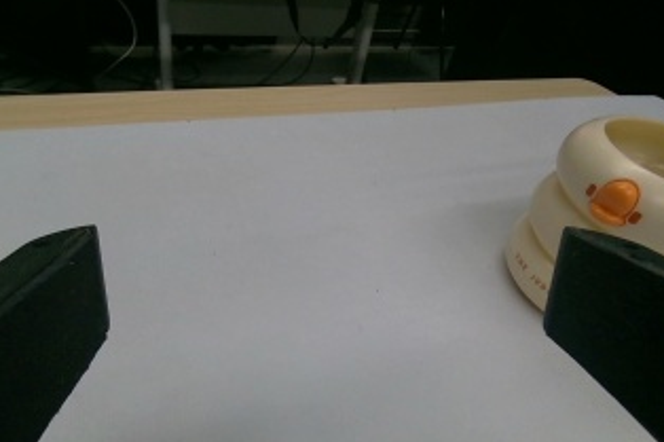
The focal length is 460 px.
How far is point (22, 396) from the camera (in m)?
0.067
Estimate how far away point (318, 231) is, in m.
0.302
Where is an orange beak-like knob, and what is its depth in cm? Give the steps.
Pixel: (614, 199)
Edges: (614, 180), (614, 225)
Size in the image = 225 - 180 = 45 px
Real size ≈ 2.1 cm
Depth = focal length × real size / size in the image = 460 × 2.1 / 45 = 21.5 cm
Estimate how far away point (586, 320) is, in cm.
8.4
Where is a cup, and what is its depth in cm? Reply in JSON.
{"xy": [660, 212], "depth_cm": 20.5}
